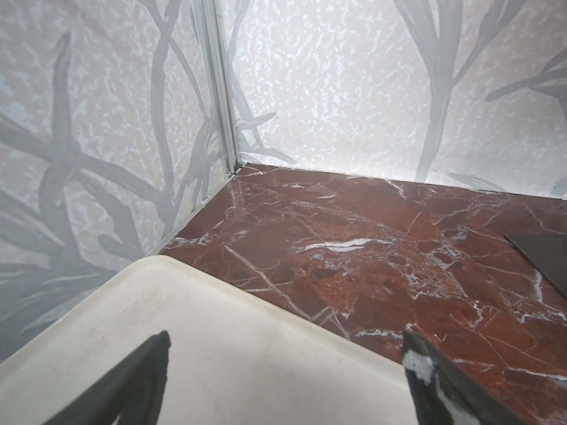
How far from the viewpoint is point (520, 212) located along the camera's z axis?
0.34 meters

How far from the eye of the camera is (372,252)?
0.948 ft

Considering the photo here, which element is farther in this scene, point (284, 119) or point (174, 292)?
point (284, 119)

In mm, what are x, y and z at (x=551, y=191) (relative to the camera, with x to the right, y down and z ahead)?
(441, -32, 393)

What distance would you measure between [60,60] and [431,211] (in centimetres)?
47.5

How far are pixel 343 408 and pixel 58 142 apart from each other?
347 mm

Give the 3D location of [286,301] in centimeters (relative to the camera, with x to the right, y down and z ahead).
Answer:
(0.3, 8.3, 24.0)

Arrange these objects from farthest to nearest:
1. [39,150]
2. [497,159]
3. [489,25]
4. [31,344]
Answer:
[497,159] → [489,25] → [39,150] → [31,344]

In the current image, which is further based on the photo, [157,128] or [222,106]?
[222,106]

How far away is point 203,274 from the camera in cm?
25.4

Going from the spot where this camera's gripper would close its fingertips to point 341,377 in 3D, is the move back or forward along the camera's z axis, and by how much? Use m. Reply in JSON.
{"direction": "forward", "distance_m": 0.087}

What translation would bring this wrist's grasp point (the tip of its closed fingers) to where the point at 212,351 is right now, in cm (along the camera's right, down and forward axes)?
(-5.9, 5.9, 10.4)

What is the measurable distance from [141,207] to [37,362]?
0.644 feet

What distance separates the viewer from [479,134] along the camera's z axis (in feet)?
1.26

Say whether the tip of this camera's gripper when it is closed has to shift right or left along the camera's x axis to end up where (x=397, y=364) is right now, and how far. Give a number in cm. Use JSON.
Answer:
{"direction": "right", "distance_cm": 9.0}

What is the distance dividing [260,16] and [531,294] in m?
0.49

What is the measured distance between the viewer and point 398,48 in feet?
1.18

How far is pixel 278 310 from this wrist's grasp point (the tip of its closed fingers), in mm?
134

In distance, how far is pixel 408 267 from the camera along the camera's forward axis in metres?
0.27

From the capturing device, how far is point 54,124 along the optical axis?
0.786ft

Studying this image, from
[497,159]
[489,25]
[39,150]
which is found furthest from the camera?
[497,159]

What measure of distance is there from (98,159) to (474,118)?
0.54m

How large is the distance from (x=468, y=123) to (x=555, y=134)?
0.12 metres

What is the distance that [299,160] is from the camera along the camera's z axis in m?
0.50

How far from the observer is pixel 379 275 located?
26.1 centimetres

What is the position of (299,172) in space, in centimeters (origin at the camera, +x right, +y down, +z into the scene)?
(3.1, -7.1, 45.5)

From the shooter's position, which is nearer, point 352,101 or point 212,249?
point 212,249
